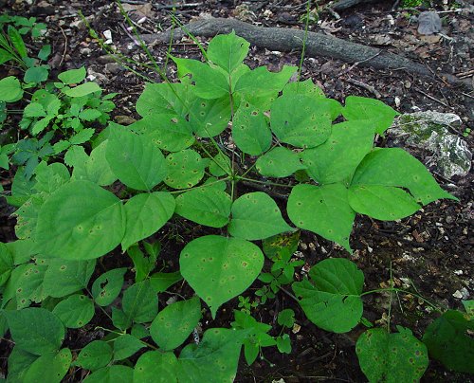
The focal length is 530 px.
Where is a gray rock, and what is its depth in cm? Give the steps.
Pixel: (434, 140)
Edges: (398, 117), (470, 166)
Span in pixels = √((470 - 398)² + (166 - 117)²) = 87 px
True span ≈ 15.3 cm
Distance from the camera = focal length × true span / span in pixels = 530 × 15.3 / 87 = 93.2 cm
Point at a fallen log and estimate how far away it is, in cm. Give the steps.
Pixel: (312, 45)
Edges: (144, 34), (471, 82)
Span in pixels = √((471 - 144)² + (82 - 34)²) = 331 px
True span ≈ 67.8 cm
Distance from the camera = focal length × true span / span in pixels = 530 × 67.8 / 331 = 108.6 cm
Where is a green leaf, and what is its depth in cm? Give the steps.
Pixel: (399, 174)
Edges: (362, 161), (456, 198)
Span in pixels = √((456 - 362)² + (198 - 161)²) = 101 px
True span ≈ 12.9 cm
Distance from the camera = focal length × true span / span in pixels = 530 × 12.9 / 101 = 67.7 cm
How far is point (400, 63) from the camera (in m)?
1.055
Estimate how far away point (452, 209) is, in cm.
85.6
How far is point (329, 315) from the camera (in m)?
0.680
